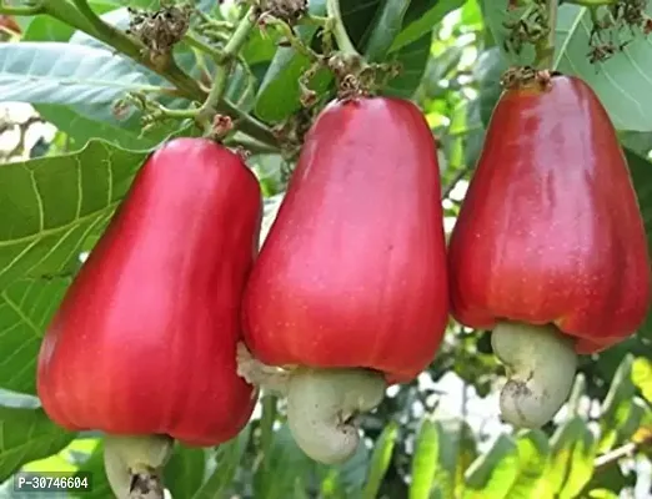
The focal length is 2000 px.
| the red cashew apple located at (350,272) grip opening | 5.4 cm. |
| object length the red cashew apple located at (350,272) | 10.3 cm. |
| camera range to the twig located at (225,69) | 63.2 cm. |
